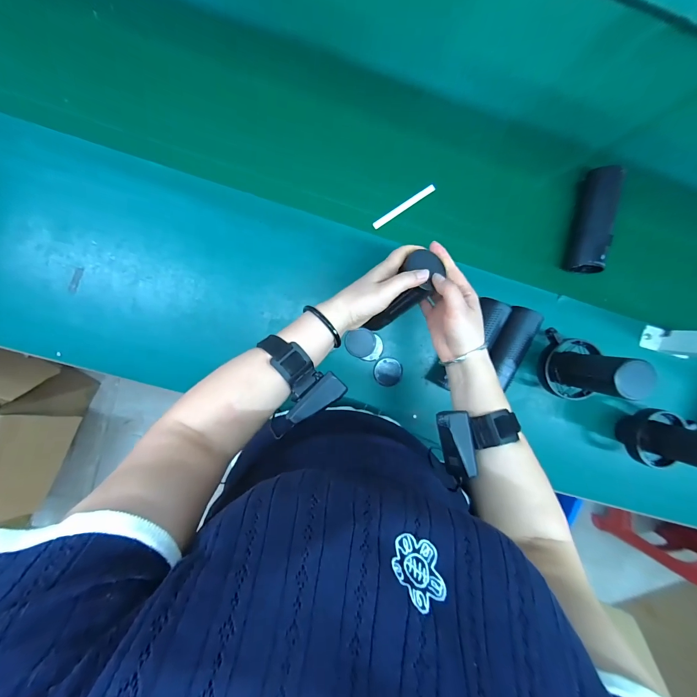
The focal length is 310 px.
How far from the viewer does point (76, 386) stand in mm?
1031

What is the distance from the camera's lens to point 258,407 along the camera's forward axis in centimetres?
31.4

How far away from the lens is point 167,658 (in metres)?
0.121

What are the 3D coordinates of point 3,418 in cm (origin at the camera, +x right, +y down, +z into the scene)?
(-91.8, 18.7, 82.9)

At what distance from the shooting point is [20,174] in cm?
48.9

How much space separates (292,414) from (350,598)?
200 millimetres

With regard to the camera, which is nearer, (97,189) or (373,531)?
(373,531)

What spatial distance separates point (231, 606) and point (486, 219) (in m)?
1.147

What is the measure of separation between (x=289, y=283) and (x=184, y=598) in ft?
1.451

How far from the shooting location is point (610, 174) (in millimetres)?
503

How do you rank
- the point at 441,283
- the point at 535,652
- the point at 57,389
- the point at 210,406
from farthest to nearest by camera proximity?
the point at 57,389 > the point at 441,283 > the point at 210,406 > the point at 535,652

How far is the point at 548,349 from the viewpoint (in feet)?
1.717

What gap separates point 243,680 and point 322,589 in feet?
0.140

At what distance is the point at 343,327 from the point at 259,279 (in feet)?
0.760

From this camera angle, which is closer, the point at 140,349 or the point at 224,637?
the point at 224,637

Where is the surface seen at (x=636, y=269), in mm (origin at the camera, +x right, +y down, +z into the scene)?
(890, -244, 962)

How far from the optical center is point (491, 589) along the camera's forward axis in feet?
0.587

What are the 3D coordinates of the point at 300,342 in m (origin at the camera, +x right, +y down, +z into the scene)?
(-0.051, -0.007, 0.335)

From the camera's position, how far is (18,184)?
48.9cm

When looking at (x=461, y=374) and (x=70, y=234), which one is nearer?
(x=461, y=374)

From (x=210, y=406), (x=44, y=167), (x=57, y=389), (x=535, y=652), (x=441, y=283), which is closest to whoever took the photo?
(x=535, y=652)

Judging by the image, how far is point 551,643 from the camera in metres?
0.166

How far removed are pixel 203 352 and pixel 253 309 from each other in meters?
0.108
